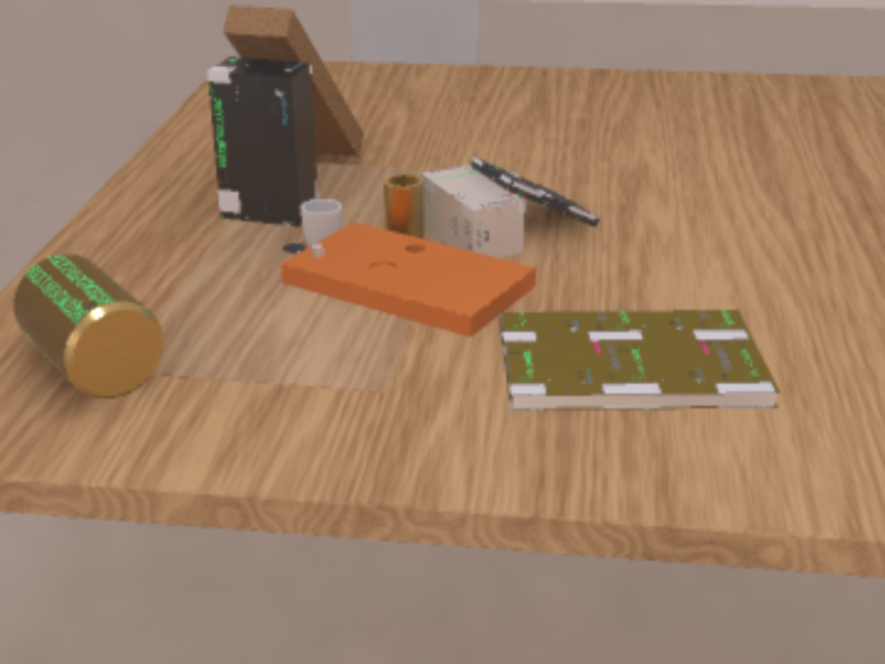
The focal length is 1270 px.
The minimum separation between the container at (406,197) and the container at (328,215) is 38mm.
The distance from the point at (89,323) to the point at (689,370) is 424mm.
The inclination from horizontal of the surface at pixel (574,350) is 0 deg.
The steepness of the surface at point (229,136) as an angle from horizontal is 90 deg.
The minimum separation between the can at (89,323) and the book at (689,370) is 249mm.
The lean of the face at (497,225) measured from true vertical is 0 deg.
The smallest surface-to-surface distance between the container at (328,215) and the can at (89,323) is 214mm.
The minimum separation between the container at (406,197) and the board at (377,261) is 11mm.
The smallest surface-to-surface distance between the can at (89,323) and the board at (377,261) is 151mm.
